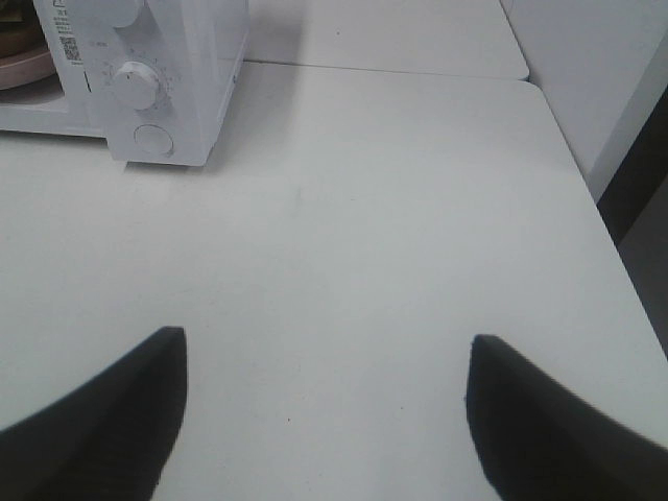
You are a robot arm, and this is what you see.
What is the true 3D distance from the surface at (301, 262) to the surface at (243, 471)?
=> approximately 17.8 centimeters
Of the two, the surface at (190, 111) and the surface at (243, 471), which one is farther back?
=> the surface at (190, 111)
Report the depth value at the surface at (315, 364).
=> approximately 38.9 centimeters
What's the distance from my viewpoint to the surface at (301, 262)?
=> approximately 45.7 centimeters
